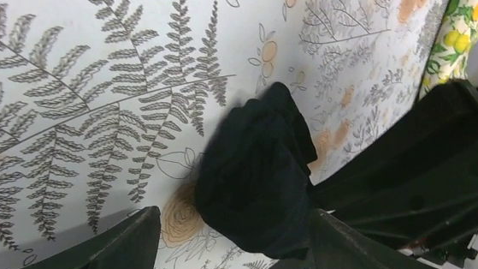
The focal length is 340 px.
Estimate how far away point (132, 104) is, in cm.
13.1
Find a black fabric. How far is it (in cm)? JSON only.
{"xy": [252, 184], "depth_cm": 16.9}
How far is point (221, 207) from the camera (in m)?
0.169
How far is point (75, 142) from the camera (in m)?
0.119
